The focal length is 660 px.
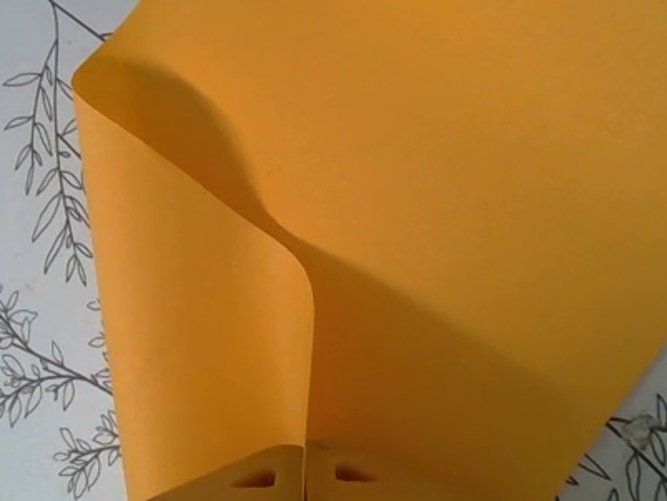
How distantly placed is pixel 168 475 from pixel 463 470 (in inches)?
1.78

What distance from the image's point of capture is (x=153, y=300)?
0.338ft

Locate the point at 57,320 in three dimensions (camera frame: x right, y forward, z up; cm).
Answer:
(-5.0, 11.6, -1.3)

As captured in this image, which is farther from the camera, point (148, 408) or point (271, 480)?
point (148, 408)

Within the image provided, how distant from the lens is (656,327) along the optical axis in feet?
0.277

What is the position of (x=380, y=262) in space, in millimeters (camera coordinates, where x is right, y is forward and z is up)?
(7, 94, -2)

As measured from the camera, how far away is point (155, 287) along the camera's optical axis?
0.103 metres

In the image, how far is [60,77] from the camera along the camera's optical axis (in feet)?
0.390

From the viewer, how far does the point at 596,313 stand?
0.281ft

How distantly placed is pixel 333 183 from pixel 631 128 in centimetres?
4.0

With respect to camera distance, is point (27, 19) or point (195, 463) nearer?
point (195, 463)

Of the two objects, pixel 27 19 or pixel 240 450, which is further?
pixel 27 19

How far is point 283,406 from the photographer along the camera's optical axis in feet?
0.324

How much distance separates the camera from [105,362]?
11.2cm

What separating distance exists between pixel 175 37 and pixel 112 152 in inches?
0.87

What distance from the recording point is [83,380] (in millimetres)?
113

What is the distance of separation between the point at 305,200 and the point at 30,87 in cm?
6.3

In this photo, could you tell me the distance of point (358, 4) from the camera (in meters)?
0.098

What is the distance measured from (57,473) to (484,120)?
0.093 metres

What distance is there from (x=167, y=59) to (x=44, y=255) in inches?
1.68

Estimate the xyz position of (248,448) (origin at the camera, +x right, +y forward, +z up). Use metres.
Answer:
(-0.013, 0.100, -0.030)
